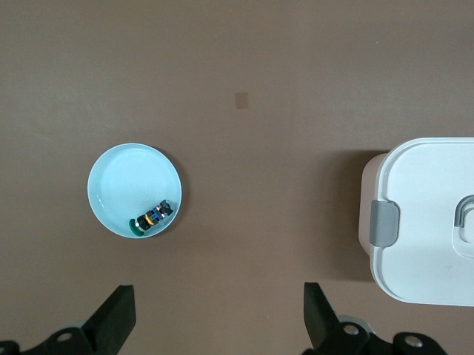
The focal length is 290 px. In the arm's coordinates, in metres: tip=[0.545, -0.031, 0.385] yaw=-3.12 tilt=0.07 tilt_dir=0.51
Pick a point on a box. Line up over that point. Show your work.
Box: at (433, 222)
Going straight down, the gripper lands at: (246, 188)
Error right in the picture ~ 0.260 m
Error up in the picture ~ -0.027 m
Picture right, in the arm's axes = (cos(yaw), sin(yaw)) = (cos(-3.12), sin(-3.12)) = (-1.000, -0.022)
Picture up, in the arm's axes = (-sin(yaw), cos(yaw)) = (0.022, -1.000)
Move = error right * picture right + error up * picture up = 0.260 * (-1.000, -0.022) + (-0.027) * (0.022, -1.000) = (-0.261, 0.021) m
Goal = tip + move = (0.545, -0.031) + (-0.261, 0.021) = (0.284, -0.010) m
Length of the move = sqrt((-0.261)**2 + 0.021**2) = 0.262 m
Lined up before moving (within 0.02 m)? 0.262 >= 0.02, so no
